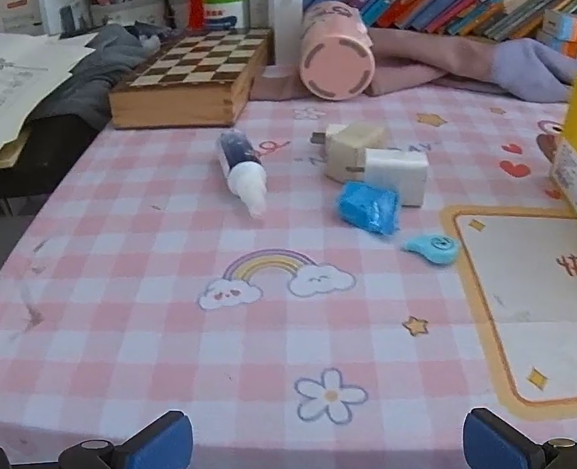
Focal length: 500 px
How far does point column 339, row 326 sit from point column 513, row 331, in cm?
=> It's about 11 cm.
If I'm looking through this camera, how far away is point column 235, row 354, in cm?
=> The depth is 29 cm.
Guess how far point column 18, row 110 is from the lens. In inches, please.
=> The depth is 20 in.
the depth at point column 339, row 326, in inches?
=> Its depth is about 12 in.
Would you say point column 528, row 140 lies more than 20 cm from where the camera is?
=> Yes
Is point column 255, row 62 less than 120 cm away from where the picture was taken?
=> Yes
